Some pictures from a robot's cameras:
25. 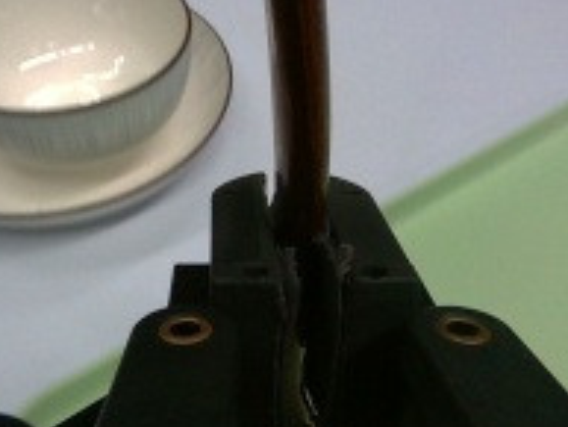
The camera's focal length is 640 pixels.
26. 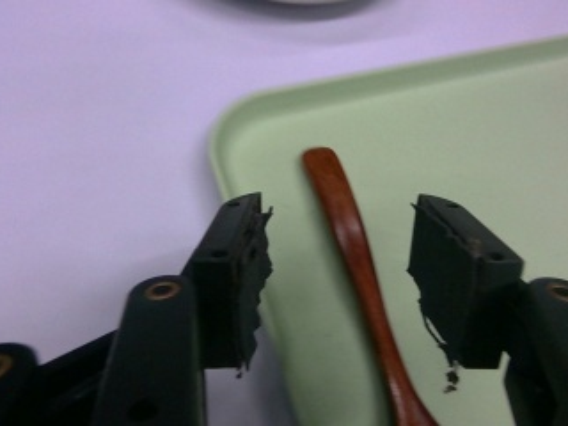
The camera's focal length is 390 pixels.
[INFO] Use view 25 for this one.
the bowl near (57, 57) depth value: 32 cm
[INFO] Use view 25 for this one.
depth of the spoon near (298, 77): 8 cm
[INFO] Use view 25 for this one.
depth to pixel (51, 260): 28 cm
